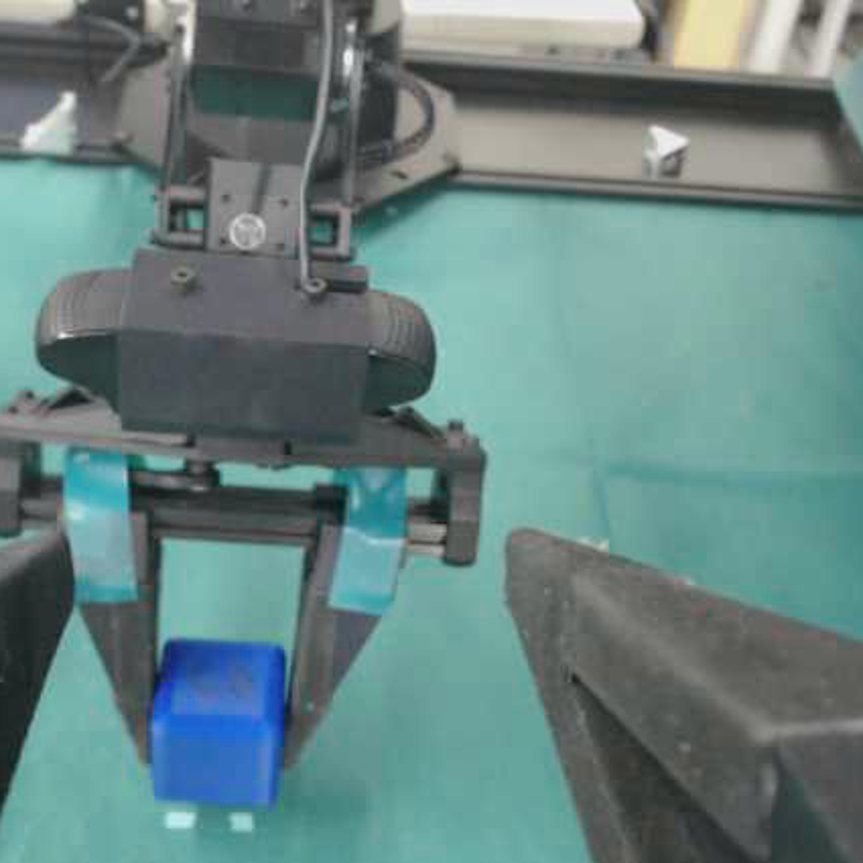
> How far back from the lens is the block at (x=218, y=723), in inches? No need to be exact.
14 inches
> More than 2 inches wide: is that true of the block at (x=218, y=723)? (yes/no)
No
